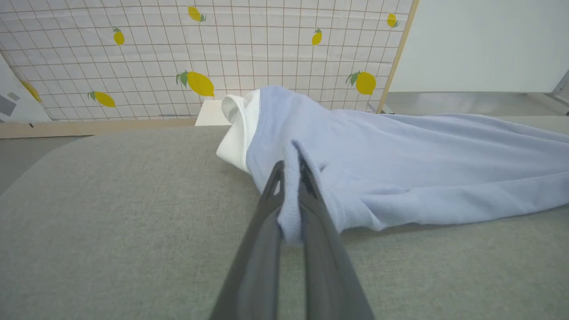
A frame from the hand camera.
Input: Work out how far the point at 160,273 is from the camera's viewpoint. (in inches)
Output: It's 6.0 inches away.
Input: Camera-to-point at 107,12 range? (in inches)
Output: Looks like 22.6 inches.
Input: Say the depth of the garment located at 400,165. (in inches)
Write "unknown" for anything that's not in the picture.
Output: Estimated at 8.9 inches.
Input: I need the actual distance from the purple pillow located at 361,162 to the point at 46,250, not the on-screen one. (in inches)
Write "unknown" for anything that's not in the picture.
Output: unknown
